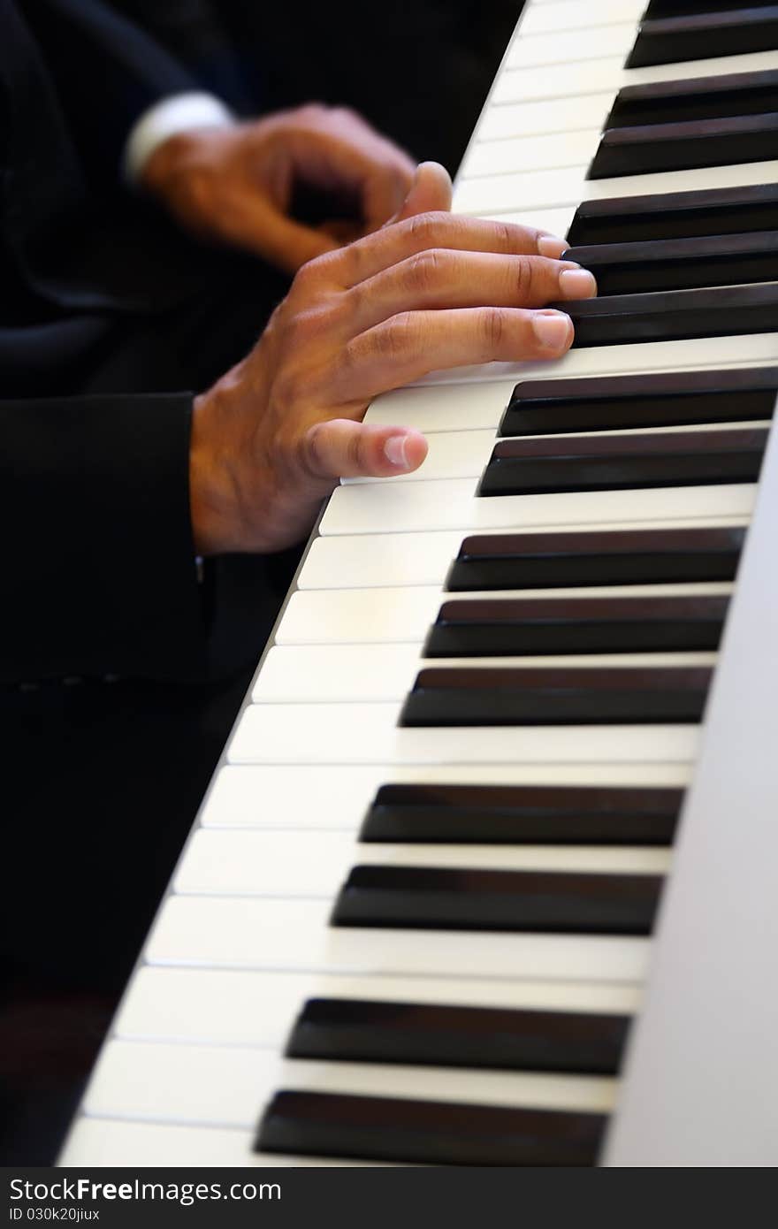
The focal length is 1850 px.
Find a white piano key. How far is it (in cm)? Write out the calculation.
Position in the image: (265, 1074)
Opposite edges: (92, 1081), (613, 1089)
Apparent span = √((613 - 92)² + (1089 - 1081)²) = 521 px
Real span ≈ 14.5 cm
Distance from the camera = focal length × real span / apparent span = 1850 × 14.5 / 521 = 51.5 cm
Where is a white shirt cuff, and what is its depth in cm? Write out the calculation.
Position in the image: (170, 125)
Opposite edges: (122, 156), (217, 98)
Apparent span = √((217 - 122)² + (156 - 98)²) = 111 px
Real span ≈ 6.2 cm
Distance from the camera = focal length × real span / apparent span = 1850 × 6.2 / 111 = 103.3 cm
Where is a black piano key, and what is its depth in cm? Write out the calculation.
Position in the image: (427, 1131)
Opposite edges: (262, 1124), (601, 1138)
Apparent span = √((601 - 262)² + (1138 - 1124)²) = 339 px
Real span ≈ 9.1 cm
Distance from the camera = focal length × real span / apparent span = 1850 × 9.1 / 339 = 49.7 cm
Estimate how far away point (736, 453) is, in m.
0.586
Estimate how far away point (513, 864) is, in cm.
53.2
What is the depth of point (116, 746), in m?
0.833
